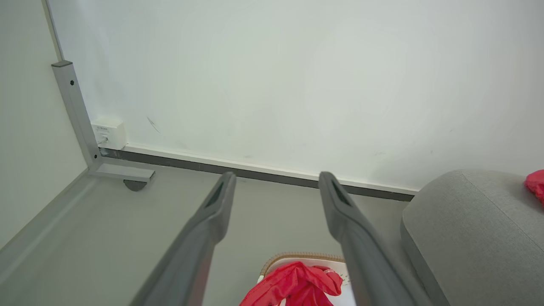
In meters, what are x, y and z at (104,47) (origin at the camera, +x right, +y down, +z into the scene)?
(-0.492, -0.337, 0.581)

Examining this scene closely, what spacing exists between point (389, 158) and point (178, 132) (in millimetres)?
799

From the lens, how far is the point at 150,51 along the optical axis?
0.591 m

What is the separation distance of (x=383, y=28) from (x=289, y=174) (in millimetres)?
558

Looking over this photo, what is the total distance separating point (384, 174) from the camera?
853mm

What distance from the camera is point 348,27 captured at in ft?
1.834

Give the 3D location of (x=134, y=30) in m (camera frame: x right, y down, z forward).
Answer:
(-0.387, -0.369, 0.558)

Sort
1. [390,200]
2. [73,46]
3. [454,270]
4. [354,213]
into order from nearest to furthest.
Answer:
1. [354,213]
2. [454,270]
3. [73,46]
4. [390,200]

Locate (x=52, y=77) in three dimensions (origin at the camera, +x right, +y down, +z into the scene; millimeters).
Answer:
(-514, -197, 452)

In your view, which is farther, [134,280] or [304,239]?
[304,239]

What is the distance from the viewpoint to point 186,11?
53.6 cm

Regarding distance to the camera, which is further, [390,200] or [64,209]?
[390,200]

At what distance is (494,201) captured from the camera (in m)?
0.450

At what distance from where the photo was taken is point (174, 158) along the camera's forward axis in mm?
784

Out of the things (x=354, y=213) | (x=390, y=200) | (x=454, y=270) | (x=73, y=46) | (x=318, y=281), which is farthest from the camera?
(x=390, y=200)

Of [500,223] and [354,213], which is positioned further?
[500,223]

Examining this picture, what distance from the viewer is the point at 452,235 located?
0.494 m

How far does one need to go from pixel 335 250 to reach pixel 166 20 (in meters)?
0.835

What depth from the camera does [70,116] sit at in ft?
1.700

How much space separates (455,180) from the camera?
21.28 inches

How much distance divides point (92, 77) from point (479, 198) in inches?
44.42

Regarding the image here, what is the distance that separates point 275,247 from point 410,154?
62.1 cm

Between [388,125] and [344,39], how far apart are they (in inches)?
13.09
